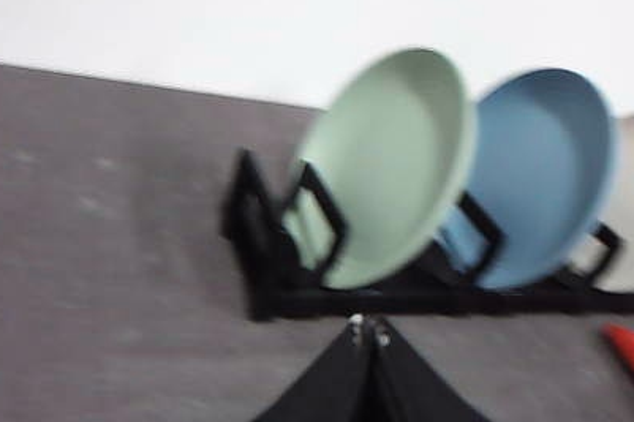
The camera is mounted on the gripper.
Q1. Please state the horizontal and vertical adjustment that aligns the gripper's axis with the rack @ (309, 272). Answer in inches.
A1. Move 1.8 inches to the left and 6.9 inches down.

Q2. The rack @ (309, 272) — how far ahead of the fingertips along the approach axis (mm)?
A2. 376 millimetres in the pointing direction.

